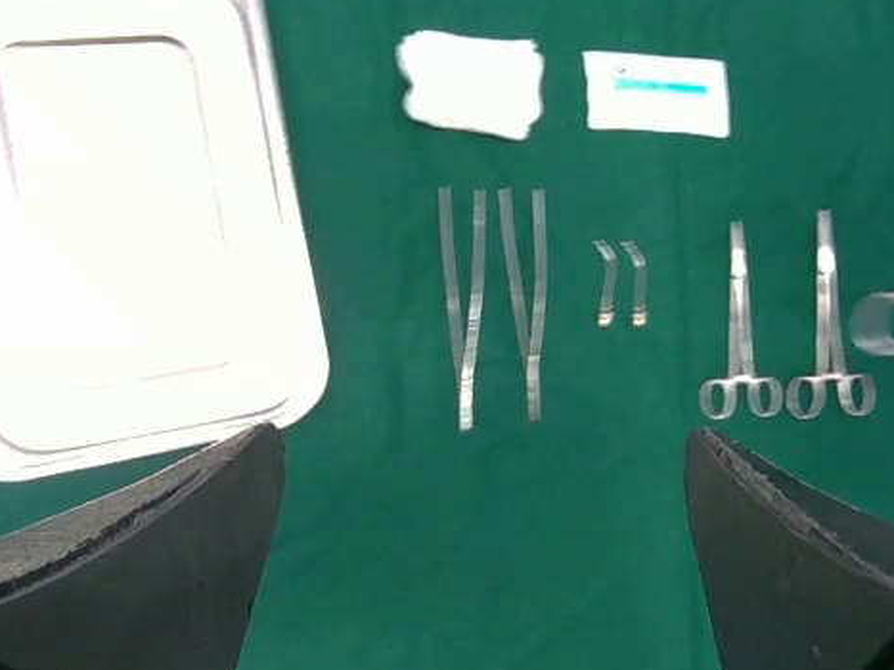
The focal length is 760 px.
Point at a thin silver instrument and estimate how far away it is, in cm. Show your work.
Position in the image: (831, 357)
Endpoints: (830, 213), (830, 381)
Size in pixels = 381 - 213 = 168 px
Physical size ≈ 11.5 cm
Depth = focal length · physical size / size in pixels = 760 · 11.5 / 168 = 52.0 cm
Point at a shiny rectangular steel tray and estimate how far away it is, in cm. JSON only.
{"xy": [113, 288], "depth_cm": 37.0}
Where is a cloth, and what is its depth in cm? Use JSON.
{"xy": [479, 628], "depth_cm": 42.3}
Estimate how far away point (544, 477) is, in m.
0.439
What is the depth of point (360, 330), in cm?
40.7
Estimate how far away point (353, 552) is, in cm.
40.2
